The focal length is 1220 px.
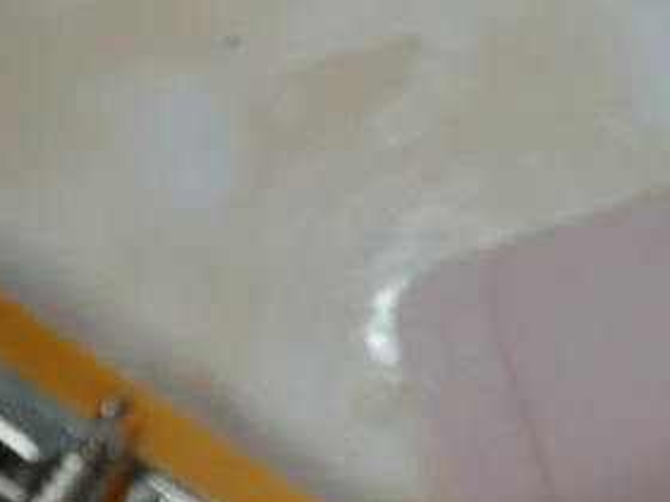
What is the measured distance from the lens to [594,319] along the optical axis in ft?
0.377

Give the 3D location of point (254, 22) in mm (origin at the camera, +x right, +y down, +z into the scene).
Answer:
(-8, -24, 126)

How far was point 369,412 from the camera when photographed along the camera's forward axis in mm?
114

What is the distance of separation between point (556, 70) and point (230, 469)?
0.168 ft

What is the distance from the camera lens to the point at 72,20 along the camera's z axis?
0.127 m

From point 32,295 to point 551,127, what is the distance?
5.4cm

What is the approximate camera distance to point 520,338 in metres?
0.115

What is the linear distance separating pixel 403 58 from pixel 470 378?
3.3cm

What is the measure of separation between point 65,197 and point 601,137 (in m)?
0.054

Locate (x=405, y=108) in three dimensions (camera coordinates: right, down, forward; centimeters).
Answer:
(0.7, -1.4, 12.2)

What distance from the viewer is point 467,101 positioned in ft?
0.399

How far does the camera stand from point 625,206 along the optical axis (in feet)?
0.386

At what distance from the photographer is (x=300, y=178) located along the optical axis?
0.121 metres

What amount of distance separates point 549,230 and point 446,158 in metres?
0.012

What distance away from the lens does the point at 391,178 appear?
120 millimetres

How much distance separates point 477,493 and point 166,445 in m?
0.029

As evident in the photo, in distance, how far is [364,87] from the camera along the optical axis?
12.3 cm

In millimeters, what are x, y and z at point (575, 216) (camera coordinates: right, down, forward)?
(23, -3, 118)
